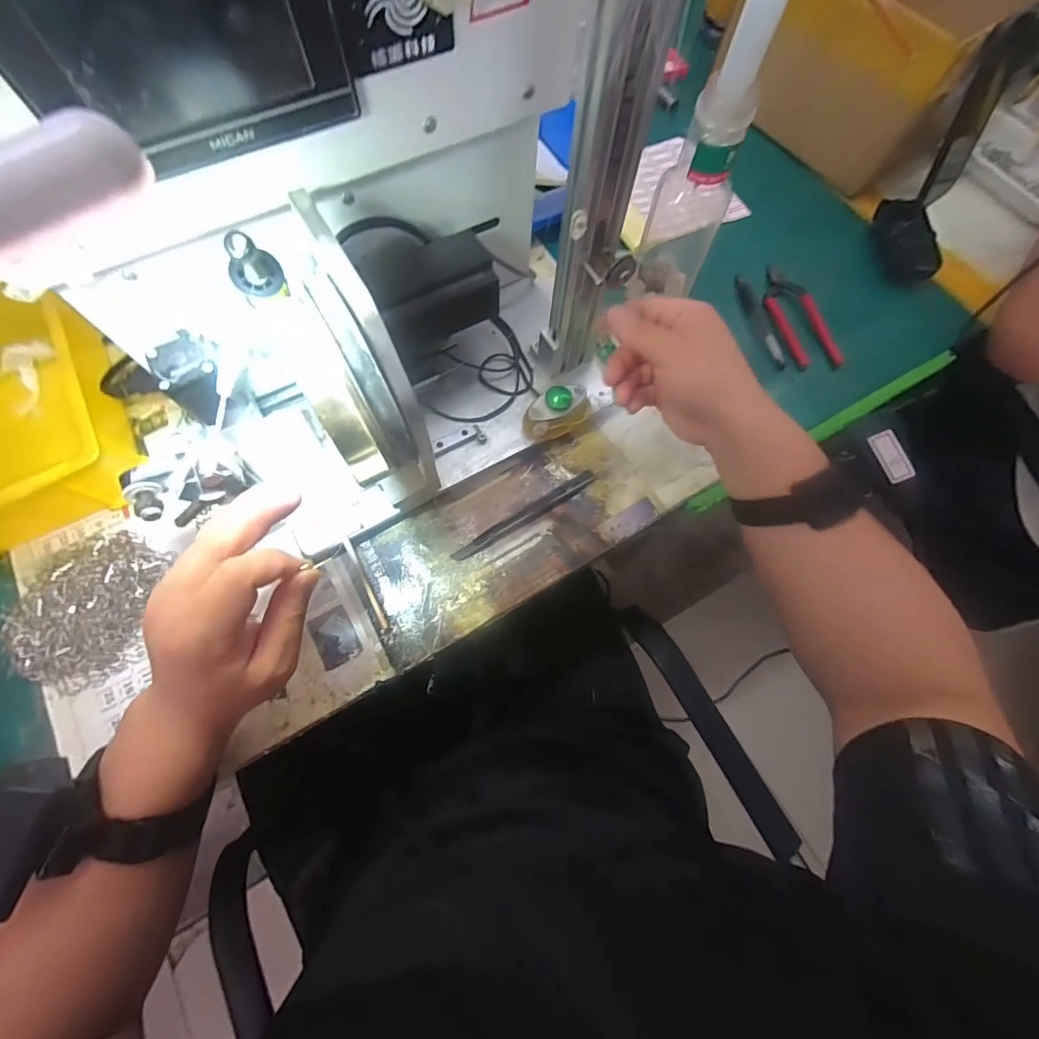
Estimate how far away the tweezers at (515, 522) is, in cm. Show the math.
Opposite edges: (454, 560), (594, 475)
Physical size across the view ≈ 14.8 cm
Size in pixels = √((594 - 454)² + (560 - 475)²) = 164 px
Focal length ≈ 460 px
Distance from the camera = focal length × physical size / size in pixels = 460 × 14.8 / 164 = 41.5 cm
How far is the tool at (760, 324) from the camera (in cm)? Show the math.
Opposite edges: (737, 276), (780, 371)
Physical size across the view ≈ 11.2 cm
Size in pixels = √((780 - 737)² + (371 - 276)²) = 104 px
Distance from the camera = focal length × physical size / size in pixels = 460 × 11.2 / 104 = 49.5 cm
